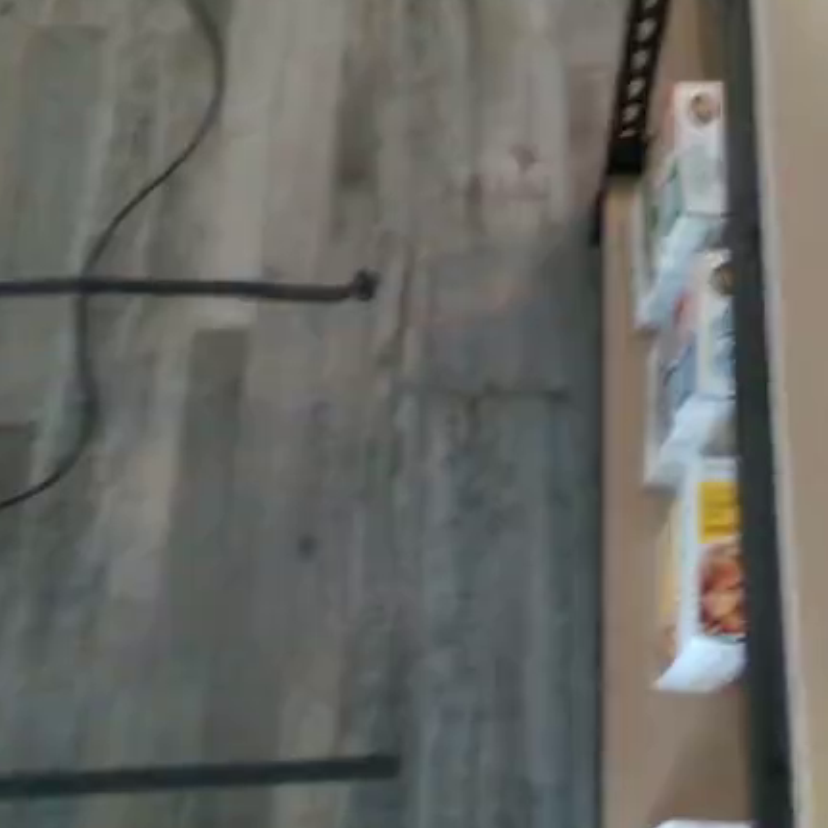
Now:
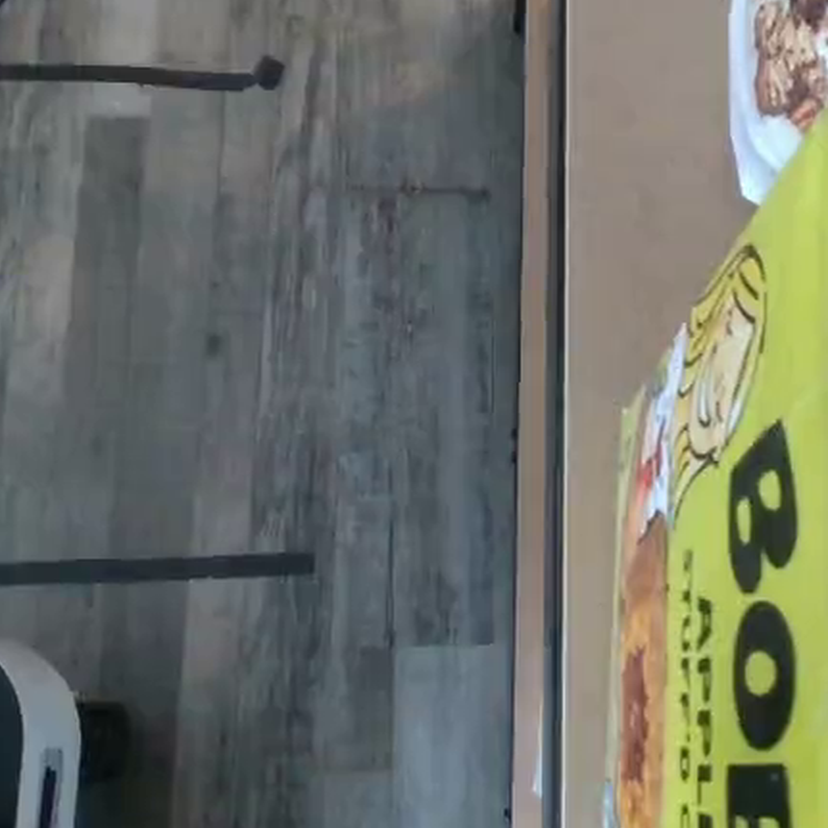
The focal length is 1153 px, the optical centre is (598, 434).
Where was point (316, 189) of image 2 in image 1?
[406, 393]
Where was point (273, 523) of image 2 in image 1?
[360, 724]
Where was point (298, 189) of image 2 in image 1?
[389, 393]
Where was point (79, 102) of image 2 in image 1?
[186, 317]
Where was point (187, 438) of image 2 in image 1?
[278, 638]
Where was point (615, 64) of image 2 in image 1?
[818, 371]
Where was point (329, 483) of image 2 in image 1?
[416, 682]
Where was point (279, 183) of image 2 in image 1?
[371, 389]
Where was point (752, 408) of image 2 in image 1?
out of view
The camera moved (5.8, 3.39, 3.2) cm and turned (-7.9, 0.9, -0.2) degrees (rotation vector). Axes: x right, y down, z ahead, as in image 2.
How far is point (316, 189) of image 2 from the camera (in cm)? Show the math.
In image 1: (406, 393)
Lens distortion: small
Corrected for the turn = (406, 393) rotated by (7.9, -0.9, 0.2) degrees = (385, 231)
Shift in x = 385 − 316 = 69 px
Pixels from centre = 385 − 598 = -213 px
Depth = (focal length × move right − pixels from centre × move ahead) / shift = (1153 × 5.8 − (-213) × 3.2) / 69 = (6687.4 − (-681.6)) / 69 = 7369 / 69 = 106.8 cm
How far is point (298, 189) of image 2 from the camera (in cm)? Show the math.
In image 1: (389, 393)
Lens distortion: small
Corrected for the turn = (389, 393) rotated by (7.9, -0.9, 0.2) degrees = (367, 231)
Shift in x = 367 − 298 = 69 px
Pixels from centre = 367 − 598 = -231 px
Depth = (focal length × move right − pixels from centre × move ahead) / shift = (1153 × 5.8 − (-231) × 3.2) / 69 = (6687.4 − (-739.2)) / 69 = 7426.6 / 69 = 107.6 cm
